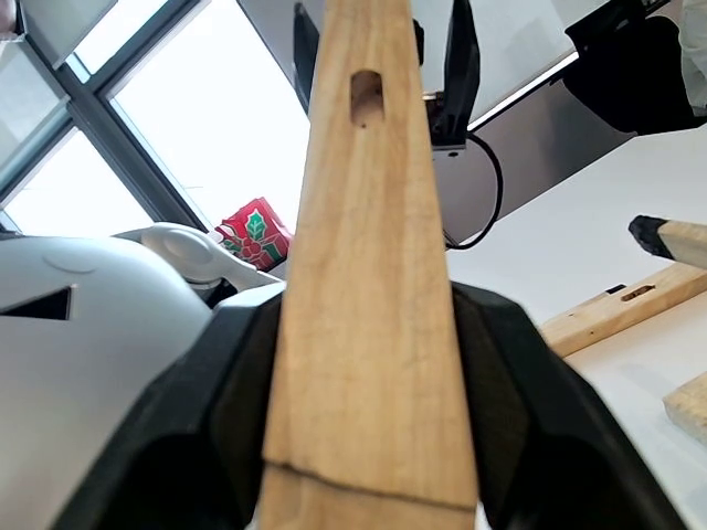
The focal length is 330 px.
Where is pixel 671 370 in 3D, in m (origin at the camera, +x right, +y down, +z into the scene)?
(0.246, 0.071, 0.262)

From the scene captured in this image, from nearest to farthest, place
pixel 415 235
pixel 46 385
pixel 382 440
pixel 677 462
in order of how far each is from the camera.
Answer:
1. pixel 382 440
2. pixel 415 235
3. pixel 46 385
4. pixel 677 462

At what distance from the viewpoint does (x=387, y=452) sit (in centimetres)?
6.5

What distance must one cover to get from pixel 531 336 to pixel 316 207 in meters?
0.063

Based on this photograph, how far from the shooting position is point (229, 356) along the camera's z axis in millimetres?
62

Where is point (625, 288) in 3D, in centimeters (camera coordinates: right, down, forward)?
(27.6, 0.8, 34.7)

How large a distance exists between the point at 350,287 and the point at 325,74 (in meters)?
0.080

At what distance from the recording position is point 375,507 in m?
0.061

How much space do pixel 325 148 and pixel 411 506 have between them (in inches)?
3.72

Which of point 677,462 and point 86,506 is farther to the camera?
point 677,462

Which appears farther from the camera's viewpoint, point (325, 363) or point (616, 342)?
point (616, 342)

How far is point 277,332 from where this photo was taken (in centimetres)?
7.9

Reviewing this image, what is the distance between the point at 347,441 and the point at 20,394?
0.403 ft

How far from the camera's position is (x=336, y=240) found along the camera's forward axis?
0.090 meters

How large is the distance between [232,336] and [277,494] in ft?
0.103

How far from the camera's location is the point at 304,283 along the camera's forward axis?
8.4 cm

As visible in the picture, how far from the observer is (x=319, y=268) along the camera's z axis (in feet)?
0.282

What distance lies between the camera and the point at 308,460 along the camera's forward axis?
6.5 centimetres

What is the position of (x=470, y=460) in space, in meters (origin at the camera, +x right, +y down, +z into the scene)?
(0.021, 0.035, 0.065)

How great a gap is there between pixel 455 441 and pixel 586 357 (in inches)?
13.07

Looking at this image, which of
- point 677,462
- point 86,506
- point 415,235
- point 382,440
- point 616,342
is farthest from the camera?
point 616,342

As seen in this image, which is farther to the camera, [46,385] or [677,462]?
[677,462]

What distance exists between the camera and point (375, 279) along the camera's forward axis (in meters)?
0.083
